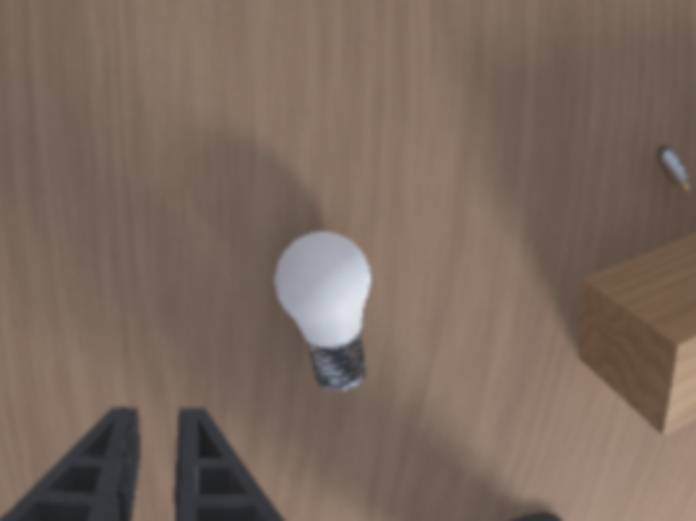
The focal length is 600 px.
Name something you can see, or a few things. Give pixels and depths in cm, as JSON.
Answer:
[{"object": "plug", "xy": [673, 168], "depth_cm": 31.8}, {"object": "bulb", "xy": [327, 303], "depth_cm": 25.3}]

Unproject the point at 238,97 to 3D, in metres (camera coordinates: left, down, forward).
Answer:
(0.047, -0.072, 0.255)

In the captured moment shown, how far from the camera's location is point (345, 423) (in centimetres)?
33.1

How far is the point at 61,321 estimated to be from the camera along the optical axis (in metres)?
0.270

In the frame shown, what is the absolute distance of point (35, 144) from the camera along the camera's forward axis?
23.8 cm

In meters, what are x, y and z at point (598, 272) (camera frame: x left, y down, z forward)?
(-0.150, 0.010, 0.340)

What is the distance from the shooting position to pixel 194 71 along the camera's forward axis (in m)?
0.246

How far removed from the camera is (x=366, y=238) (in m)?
0.294

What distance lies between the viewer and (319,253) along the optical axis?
0.254m

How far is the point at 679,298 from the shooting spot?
0.295m

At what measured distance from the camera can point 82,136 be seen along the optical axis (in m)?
0.243
